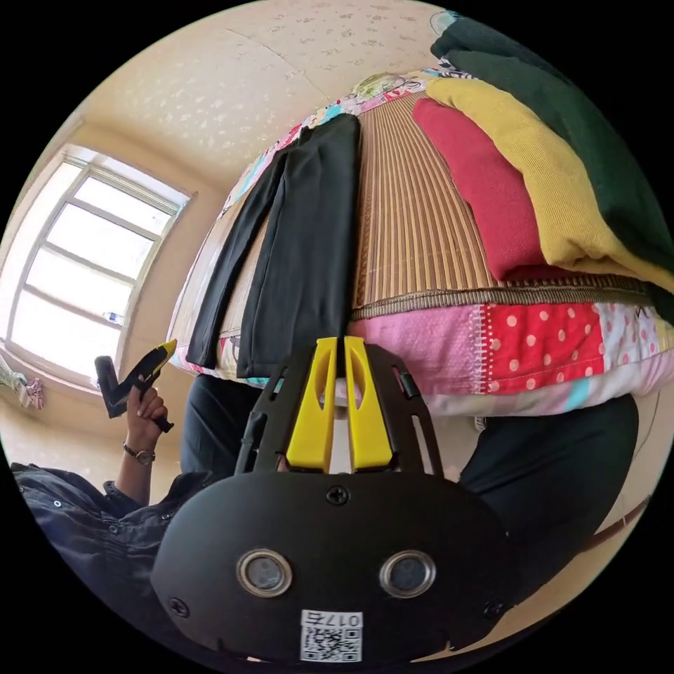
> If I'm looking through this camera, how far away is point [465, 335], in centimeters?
14.4
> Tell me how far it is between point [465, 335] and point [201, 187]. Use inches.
97.9
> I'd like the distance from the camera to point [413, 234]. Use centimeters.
19.1
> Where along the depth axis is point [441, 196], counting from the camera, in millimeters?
182
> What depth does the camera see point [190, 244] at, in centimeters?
140.4
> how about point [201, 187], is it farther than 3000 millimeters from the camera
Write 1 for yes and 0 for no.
0
